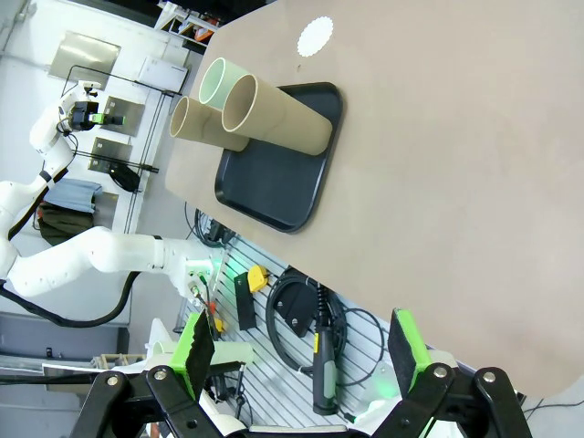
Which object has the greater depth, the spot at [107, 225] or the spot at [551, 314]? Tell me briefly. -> the spot at [107, 225]
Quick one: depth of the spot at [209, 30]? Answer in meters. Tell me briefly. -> I'd estimate 2.81 m.
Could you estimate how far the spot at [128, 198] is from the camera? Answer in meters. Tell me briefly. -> 3.98 m or so.
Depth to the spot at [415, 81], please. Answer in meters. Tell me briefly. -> It's roughly 0.40 m from the lens.
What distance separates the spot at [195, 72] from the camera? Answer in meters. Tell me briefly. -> Its depth is about 3.77 m.
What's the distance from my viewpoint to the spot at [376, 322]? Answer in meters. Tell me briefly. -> I'd say 0.57 m.
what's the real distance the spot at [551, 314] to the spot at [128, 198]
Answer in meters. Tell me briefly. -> Straight line: 4.50 m.
